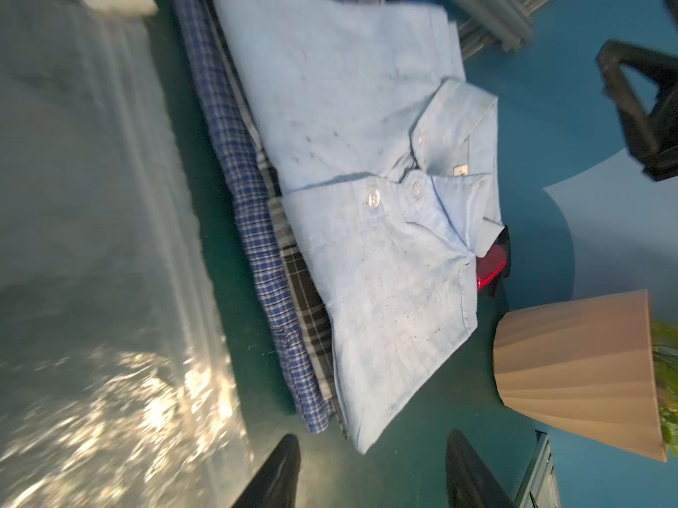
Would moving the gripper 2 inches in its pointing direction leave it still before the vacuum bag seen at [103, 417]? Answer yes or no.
No.
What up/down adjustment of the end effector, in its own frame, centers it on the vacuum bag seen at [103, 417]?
Down: 1.4 inches.
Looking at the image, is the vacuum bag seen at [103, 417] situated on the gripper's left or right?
Left.
